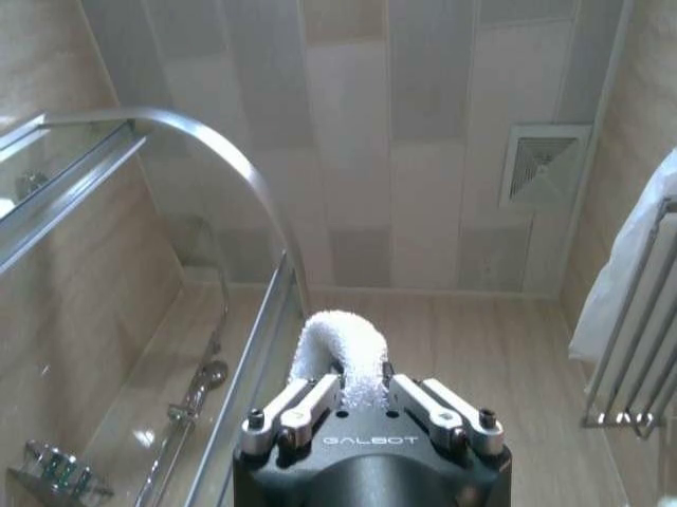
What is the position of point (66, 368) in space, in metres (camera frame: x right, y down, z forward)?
(-1.066, 0.324, 1.323)

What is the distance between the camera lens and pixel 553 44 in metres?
1.20

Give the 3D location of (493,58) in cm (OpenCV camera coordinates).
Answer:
(54.6, -53.7, 124.3)

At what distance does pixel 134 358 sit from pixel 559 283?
2.02 metres

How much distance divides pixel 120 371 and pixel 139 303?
252mm

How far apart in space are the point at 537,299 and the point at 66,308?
6.686 ft

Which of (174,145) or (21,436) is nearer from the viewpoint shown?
(21,436)

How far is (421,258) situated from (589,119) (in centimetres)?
76.7

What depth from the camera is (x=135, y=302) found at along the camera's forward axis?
5.471ft

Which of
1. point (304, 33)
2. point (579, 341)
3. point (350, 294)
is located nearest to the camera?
point (579, 341)

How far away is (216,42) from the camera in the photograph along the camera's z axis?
4.524 feet

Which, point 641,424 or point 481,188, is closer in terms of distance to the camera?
point 641,424

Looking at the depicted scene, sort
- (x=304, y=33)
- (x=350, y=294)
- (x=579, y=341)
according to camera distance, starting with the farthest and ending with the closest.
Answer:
(x=350, y=294) > (x=304, y=33) > (x=579, y=341)

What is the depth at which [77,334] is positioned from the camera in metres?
1.38

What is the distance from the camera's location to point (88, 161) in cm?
105.2

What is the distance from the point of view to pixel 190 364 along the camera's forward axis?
5.308 ft

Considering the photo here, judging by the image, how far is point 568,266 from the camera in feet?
4.99

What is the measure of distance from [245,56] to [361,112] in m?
0.49

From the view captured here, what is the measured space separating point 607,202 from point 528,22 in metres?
0.56

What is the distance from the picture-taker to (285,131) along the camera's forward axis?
1.50 meters

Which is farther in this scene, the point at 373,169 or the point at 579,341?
the point at 373,169

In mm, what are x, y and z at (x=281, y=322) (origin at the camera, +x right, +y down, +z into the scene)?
(-214, 175, 1229)

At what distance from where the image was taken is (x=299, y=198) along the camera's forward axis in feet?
5.35
